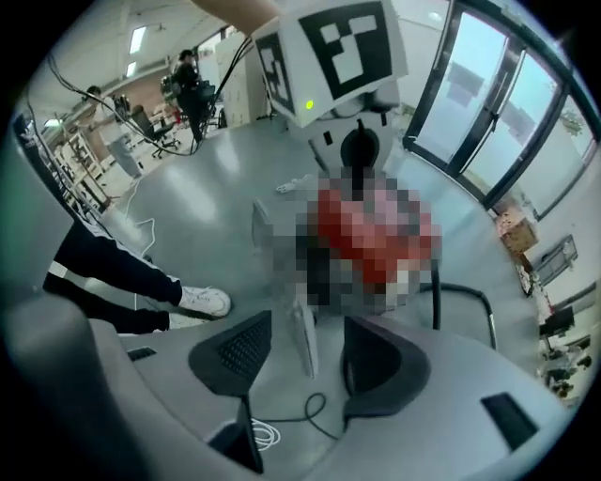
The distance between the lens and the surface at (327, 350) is 455 mm.
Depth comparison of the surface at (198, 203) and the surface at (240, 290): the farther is the surface at (198, 203).
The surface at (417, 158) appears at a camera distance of 1495 mm.
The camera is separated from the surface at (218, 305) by 443 mm.
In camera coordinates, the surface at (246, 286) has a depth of 547 mm.
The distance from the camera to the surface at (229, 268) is 575 mm.
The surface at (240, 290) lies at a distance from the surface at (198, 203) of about 623 mm.
